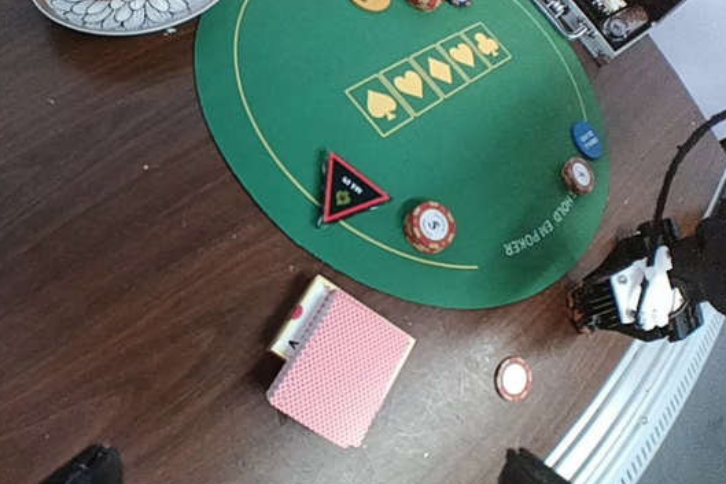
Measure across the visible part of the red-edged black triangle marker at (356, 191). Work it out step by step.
True size ≈ 5.4 cm
Edge pixels: (324, 187), (388, 195)
Size in pixels = √((388 − 324)² + (195 − 187)²) = 64 px
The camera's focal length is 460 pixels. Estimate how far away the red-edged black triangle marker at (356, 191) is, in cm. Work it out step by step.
Depth = focal length × true size / size in pixels = 460 × 5.4 / 64 = 38.8 cm
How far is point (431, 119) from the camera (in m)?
0.42
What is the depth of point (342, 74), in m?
0.41
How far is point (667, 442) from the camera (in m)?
0.39
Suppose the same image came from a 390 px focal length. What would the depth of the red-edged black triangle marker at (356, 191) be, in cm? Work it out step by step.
Depth = focal length × true size / size in pixels = 390 × 5.4 / 64 = 32.9 cm
